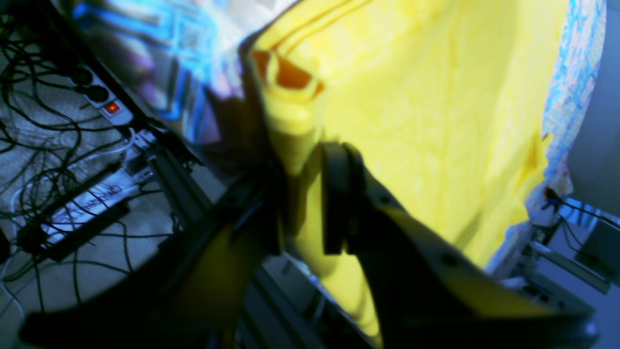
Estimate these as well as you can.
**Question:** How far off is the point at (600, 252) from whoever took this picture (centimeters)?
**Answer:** 111.8 centimeters.

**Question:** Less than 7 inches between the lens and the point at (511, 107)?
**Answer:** no

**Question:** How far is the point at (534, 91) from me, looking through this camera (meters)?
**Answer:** 0.333 meters or so.

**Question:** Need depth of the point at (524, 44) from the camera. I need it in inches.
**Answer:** 10.1 inches.

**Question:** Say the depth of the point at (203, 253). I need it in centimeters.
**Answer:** The camera is 6.5 centimeters from the point at (203, 253).

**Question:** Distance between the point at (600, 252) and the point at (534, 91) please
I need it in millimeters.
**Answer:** About 1316 millimeters.

